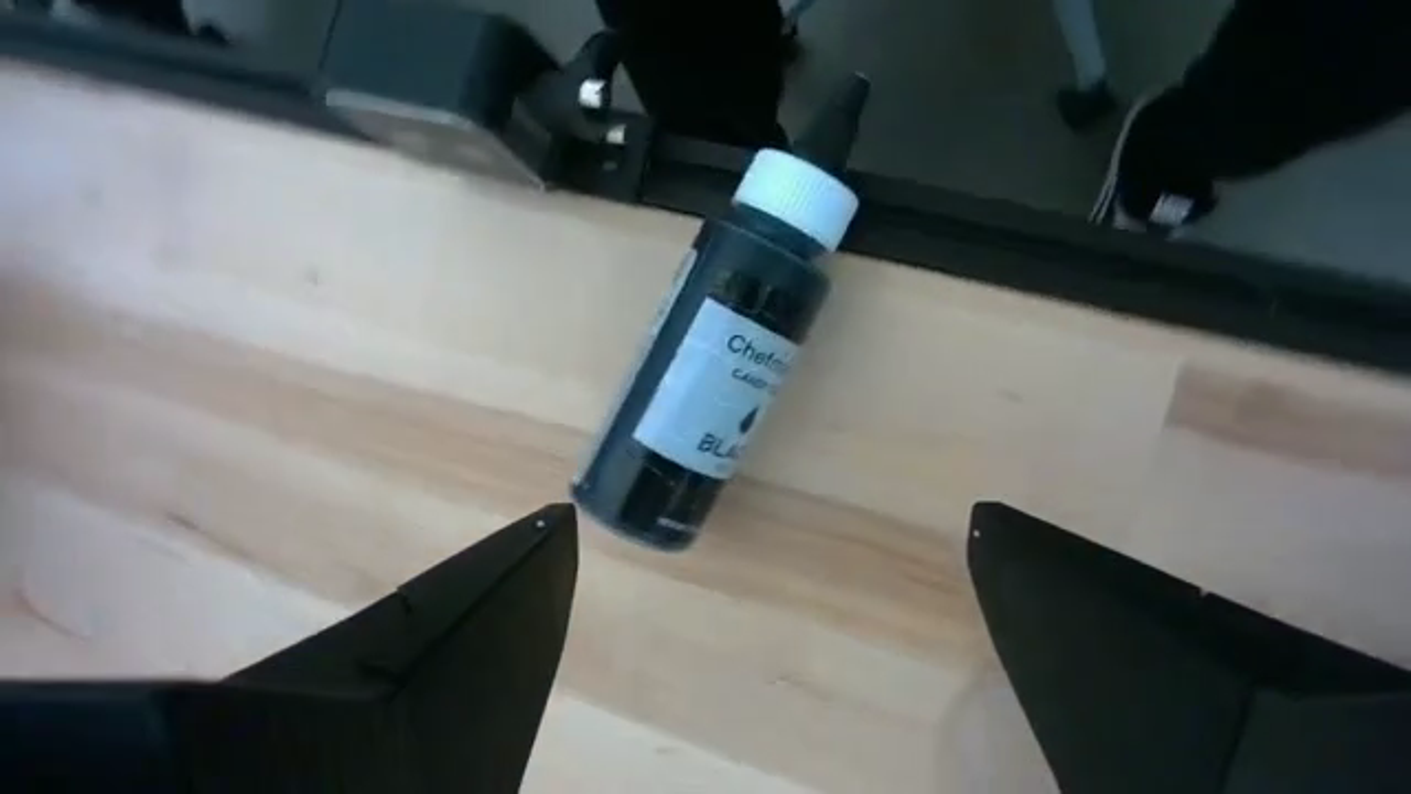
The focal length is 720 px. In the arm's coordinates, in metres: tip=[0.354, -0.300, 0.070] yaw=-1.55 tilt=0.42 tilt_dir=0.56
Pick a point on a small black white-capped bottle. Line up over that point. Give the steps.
Small black white-capped bottle: pixel (706, 365)
Spot straight below the gripper: (818, 479)
Offset right in the image ≈ -0.021 m
Offset up in the image ≈ 0.028 m
Image right, in the arm's axes = (cos(yaw), sin(yaw)) = (cos(-1.55), sin(-1.55)) = (0.021, -1.000)
Image up, in the arm's axes = (-sin(yaw), cos(yaw)) = (1.000, 0.021)
Move = offset right * image right + offset up * image up = -0.021 * (0.021, -1.000) + 0.028 * (1.000, 0.021) = (0.028, 0.022) m
Goal = tip + move = (0.354, -0.300) + (0.028, 0.022) = (0.382, -0.278) m
Distance to move = sqrt(0.028^2 + 0.022^2) = 0.036 m
Lined up before moving (within 0.02 m)? 0.036 >= 0.02, so no
